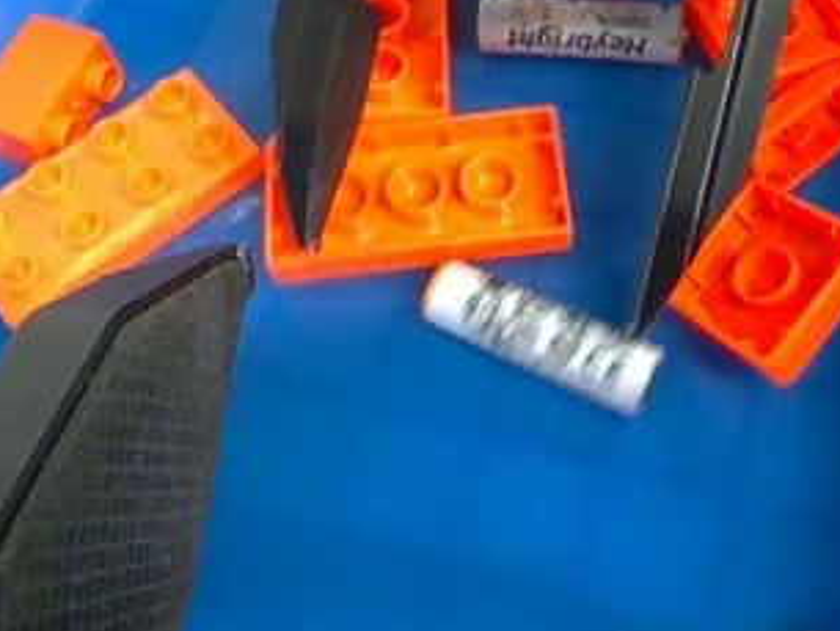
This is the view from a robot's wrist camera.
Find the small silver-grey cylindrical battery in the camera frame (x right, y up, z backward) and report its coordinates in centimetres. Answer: (-0.5, -2.2, -20.4)
